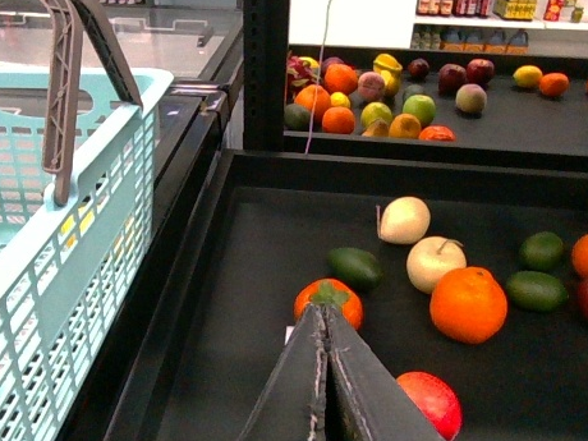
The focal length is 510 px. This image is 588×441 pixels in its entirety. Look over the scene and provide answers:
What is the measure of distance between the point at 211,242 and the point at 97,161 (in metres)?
0.484

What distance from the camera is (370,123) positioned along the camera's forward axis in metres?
1.226

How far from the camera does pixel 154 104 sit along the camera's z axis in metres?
0.415

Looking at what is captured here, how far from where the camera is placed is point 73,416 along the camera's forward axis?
0.386 metres

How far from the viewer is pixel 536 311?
0.734m

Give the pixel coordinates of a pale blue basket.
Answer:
(18,286)

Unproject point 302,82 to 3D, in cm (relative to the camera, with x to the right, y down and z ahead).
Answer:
(2.3, -38.9, 143.3)

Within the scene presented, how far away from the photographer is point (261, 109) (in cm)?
95.8

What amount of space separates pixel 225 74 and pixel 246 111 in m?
0.202

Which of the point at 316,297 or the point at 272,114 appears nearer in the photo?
the point at 316,297

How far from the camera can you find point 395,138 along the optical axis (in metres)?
1.082

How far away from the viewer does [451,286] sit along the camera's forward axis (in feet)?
2.199

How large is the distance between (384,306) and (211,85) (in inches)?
23.38

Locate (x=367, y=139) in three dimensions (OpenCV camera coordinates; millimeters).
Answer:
(151, -167, 1060)

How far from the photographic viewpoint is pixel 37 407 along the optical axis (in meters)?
0.309

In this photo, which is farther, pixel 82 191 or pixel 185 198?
pixel 185 198

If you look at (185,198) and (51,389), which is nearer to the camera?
(51,389)

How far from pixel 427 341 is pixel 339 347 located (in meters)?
0.632
